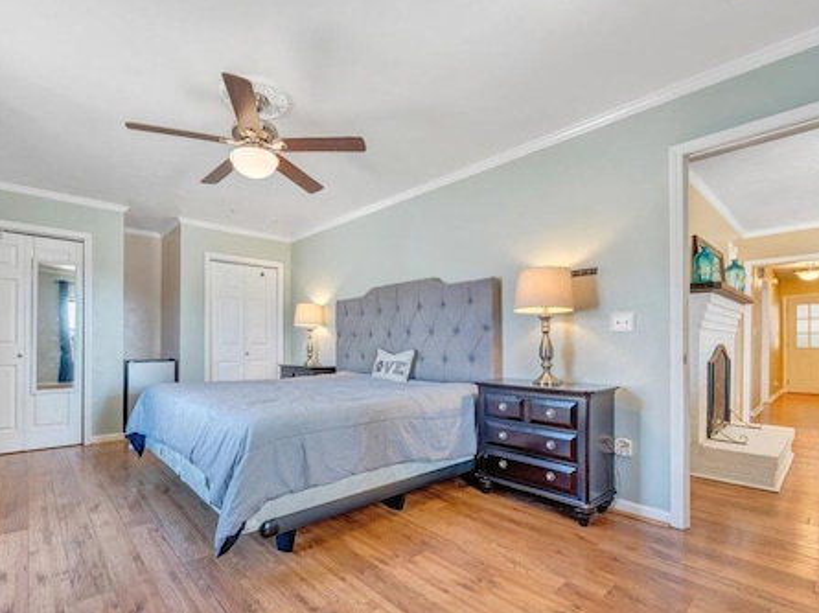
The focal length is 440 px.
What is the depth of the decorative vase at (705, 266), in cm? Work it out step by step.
Edges: (704, 245), (704, 284)
Real size ≈ 30.5 cm
Apparent size = 284 − 245 = 39 px
Distance from the camera = focal length × real size / apparent size = 440 × 30.5 / 39 = 344.1 cm
